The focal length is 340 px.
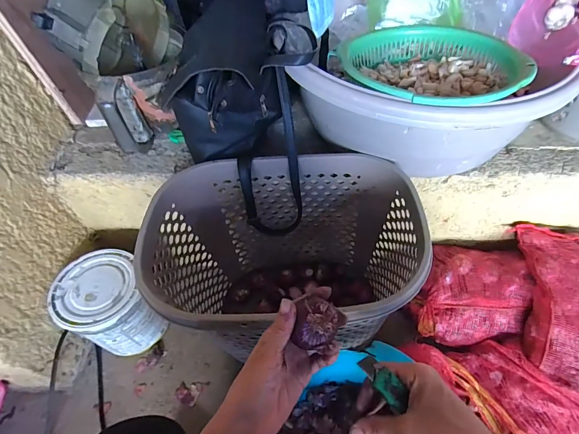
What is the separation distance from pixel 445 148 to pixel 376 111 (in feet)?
0.50

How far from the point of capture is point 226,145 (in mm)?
649

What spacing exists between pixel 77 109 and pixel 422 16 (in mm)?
749

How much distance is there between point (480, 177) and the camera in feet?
2.19

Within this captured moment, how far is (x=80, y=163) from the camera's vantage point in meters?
0.75

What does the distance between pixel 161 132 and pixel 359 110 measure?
18.46 inches

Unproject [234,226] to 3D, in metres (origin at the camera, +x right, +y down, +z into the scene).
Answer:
(-0.119, 0.021, 0.792)

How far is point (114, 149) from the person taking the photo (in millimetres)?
775

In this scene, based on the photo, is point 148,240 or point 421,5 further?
point 421,5

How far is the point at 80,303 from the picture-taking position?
72.8 cm

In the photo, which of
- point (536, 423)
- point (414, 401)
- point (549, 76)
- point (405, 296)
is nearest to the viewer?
point (414, 401)

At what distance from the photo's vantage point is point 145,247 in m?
0.55

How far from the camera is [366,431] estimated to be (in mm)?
318

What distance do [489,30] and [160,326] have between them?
37.99 inches

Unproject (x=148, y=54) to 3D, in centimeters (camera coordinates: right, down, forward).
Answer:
(-30.0, -35.1, 77.9)

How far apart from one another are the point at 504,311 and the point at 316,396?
450mm

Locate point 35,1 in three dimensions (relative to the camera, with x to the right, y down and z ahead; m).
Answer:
(-0.449, -0.385, 0.667)

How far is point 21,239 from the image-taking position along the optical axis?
692 millimetres

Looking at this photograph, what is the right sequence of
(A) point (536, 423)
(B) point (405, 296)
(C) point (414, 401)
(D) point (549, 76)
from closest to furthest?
(C) point (414, 401)
(B) point (405, 296)
(D) point (549, 76)
(A) point (536, 423)

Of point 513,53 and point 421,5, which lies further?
point 421,5

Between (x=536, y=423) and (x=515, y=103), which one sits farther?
(x=536, y=423)

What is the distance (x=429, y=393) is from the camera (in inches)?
11.79

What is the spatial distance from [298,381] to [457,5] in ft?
2.52
